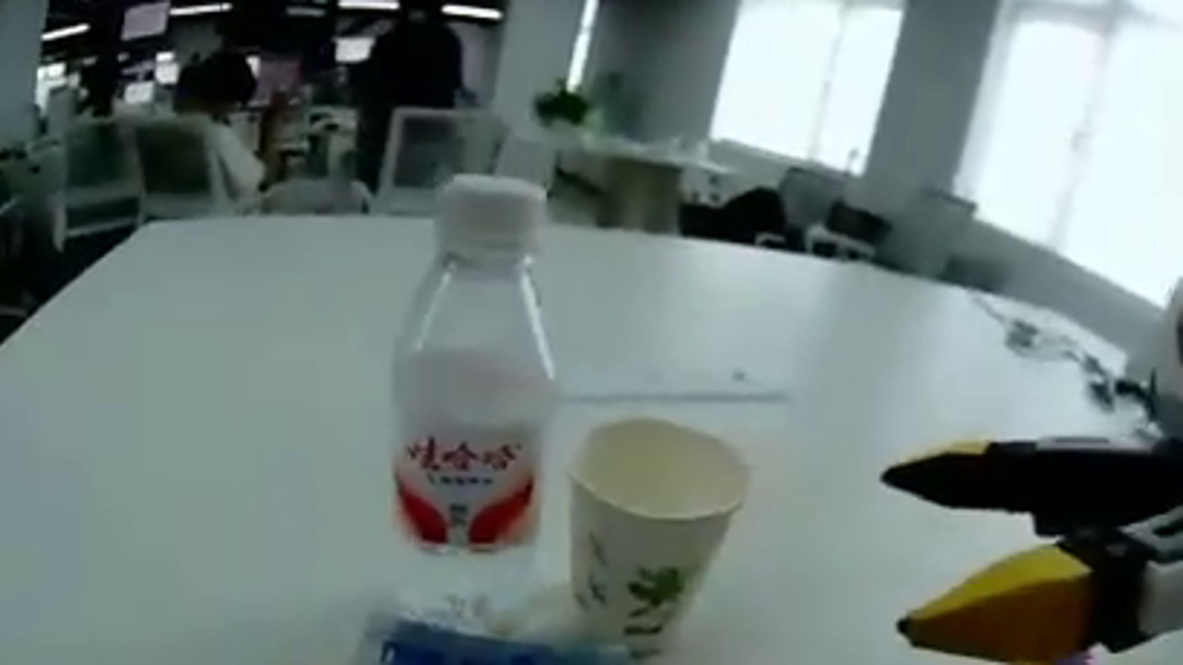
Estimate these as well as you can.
Q: To make 'the small bottle at (x=472, y=368) is ___ the camera than the paper cup' true, which would you put in the blank, closer to or farther from?
A: Closer to.
Q: Scanning the photo from the right edge inward, does the paper cup show up earlier than the small bottle at (x=472, y=368)?
A: Yes.
Q: If the camera's far clipping plane were pulled steadily inward, which of the paper cup or the small bottle at (x=472, y=368) would get clipped first?
A: The paper cup.
Q: If a crop box centered on the paper cup were slid until it was centered on the small bottle at (x=472, y=368), would it slide right or left?
A: Left.
